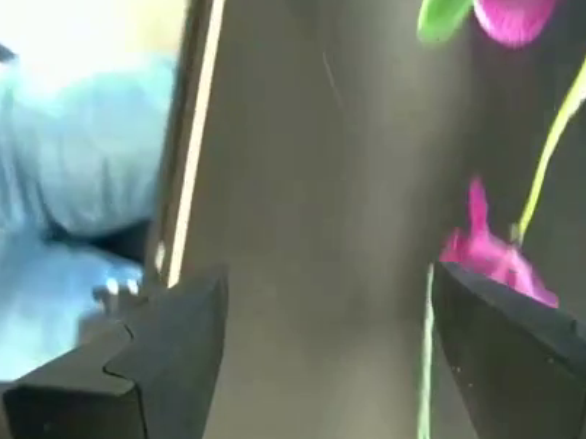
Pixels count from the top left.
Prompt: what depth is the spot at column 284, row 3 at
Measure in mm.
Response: 324 millimetres.

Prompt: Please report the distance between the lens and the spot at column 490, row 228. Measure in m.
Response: 0.274 metres.

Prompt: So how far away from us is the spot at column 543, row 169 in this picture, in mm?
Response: 271 millimetres.

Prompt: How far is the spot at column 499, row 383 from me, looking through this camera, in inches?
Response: 3.1 inches.

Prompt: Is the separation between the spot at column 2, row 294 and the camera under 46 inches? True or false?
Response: True.

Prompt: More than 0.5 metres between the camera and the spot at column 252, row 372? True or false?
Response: False.

